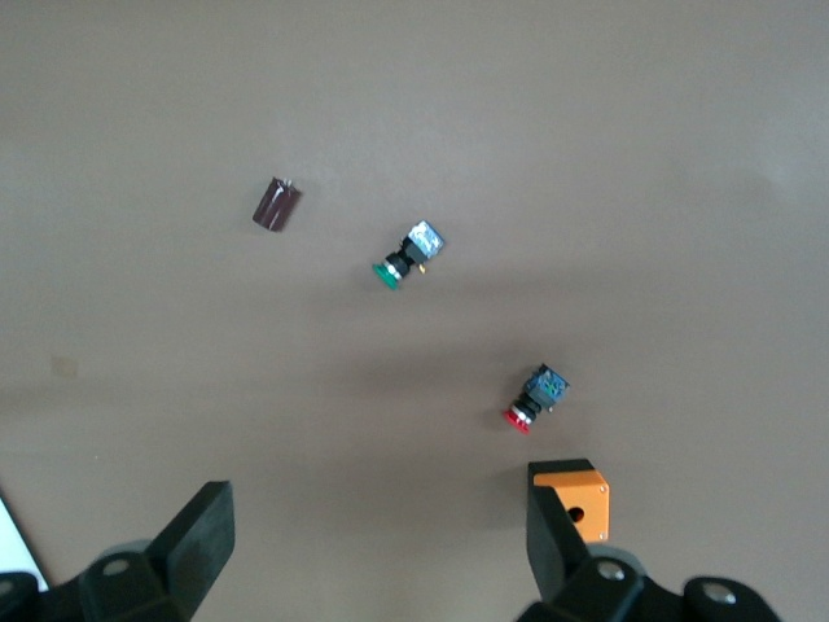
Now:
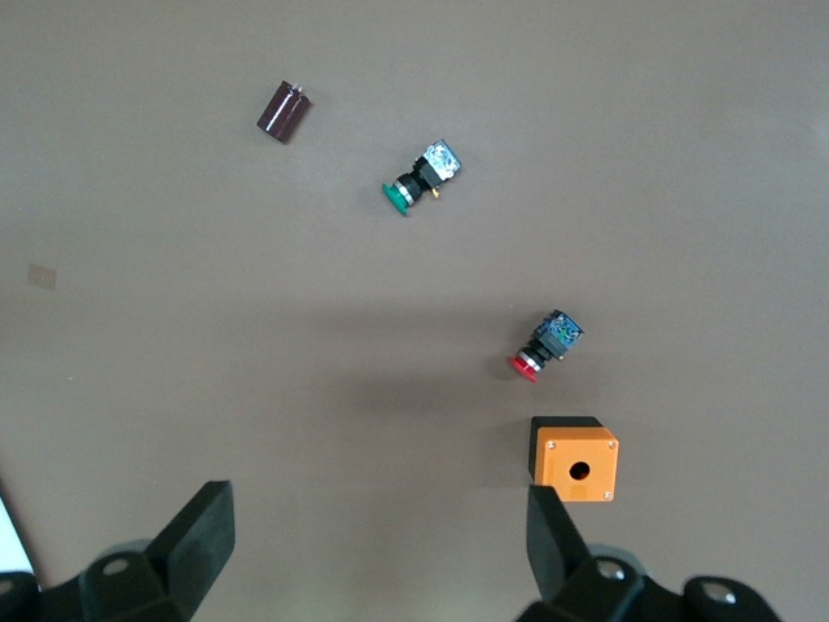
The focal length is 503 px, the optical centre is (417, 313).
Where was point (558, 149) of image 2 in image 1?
[534, 218]
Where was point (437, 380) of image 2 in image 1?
[436, 436]
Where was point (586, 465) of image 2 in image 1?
[580, 509]
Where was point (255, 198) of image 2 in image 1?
[255, 283]
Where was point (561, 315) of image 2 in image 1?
[548, 370]
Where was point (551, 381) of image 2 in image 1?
[542, 431]
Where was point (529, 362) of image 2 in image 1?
[520, 415]
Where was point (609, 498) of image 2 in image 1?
[604, 539]
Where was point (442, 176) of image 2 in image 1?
[427, 254]
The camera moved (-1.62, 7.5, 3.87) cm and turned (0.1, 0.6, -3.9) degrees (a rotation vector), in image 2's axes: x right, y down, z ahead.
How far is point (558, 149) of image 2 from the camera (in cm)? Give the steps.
In image 1: (534, 218)
Lens distortion: small
Without the rotation = (534, 218) rotated by (-0.1, -0.6, 3.9) degrees = (535, 227)
Shift in y = 227 - 149 = 78 px
Pixels from centre = 227 - 313 = -86 px
Depth = (focal length * move down - pixels from centre * move ahead) / shift = (503 * 7.5 - (-86) * 3.87) / 78 = (3772.5 - (-332.82)) / 78 = 4105.32 / 78 = 52.6 cm
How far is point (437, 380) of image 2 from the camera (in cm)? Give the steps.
In image 1: (436, 436)
Lens distortion: small
Without the rotation = (436, 436) rotated by (-0.1, -0.6, 3.9) degrees = (422, 438)
Shift in y = 438 - 380 = 58 px
Pixels from centre = 438 - 313 = 125 px
Depth = (focal length * move down - pixels from centre * move ahead) / shift = (503 * 7.5 - 125 * 3.87) / 58 = (3772.5 - 483.75) / 58 = 3288.75 / 58 = 56.7 cm
